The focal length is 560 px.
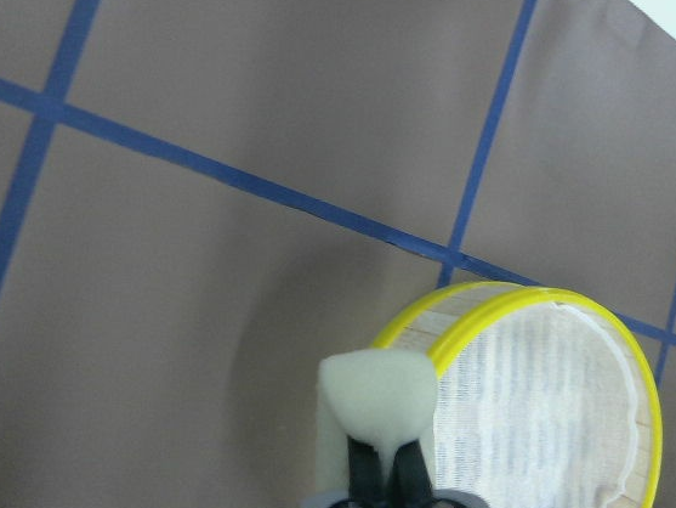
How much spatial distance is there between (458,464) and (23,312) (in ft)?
0.791

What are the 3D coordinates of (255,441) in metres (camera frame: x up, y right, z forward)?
(-0.105, -0.046, 0.314)

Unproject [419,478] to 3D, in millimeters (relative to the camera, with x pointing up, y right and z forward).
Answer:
(-52, 19, 129)

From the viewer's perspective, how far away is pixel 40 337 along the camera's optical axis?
0.885 feet

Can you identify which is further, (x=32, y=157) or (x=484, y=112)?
(x=484, y=112)

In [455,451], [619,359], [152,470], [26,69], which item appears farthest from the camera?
[619,359]

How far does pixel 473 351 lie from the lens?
1.039ft

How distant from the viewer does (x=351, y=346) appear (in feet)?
1.097

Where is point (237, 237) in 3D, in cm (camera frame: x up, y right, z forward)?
(0.9, -5.5, 30.5)

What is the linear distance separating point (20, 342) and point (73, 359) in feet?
0.082

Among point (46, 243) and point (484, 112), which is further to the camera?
point (484, 112)

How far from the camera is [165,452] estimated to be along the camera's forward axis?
0.295m

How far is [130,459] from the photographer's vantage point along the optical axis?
0.288 meters

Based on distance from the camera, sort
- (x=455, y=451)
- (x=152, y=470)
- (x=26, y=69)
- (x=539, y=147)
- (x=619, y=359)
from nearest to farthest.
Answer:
(x=26, y=69)
(x=152, y=470)
(x=455, y=451)
(x=619, y=359)
(x=539, y=147)

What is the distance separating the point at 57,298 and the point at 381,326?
0.584ft

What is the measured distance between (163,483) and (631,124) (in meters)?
0.395

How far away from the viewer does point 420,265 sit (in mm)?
351

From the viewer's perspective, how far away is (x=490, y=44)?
0.363 metres

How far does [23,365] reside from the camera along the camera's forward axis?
267 millimetres

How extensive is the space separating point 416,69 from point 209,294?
18.2 centimetres

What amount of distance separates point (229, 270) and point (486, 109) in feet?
0.636

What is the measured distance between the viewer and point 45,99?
0.874 feet

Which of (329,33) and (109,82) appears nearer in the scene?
(109,82)
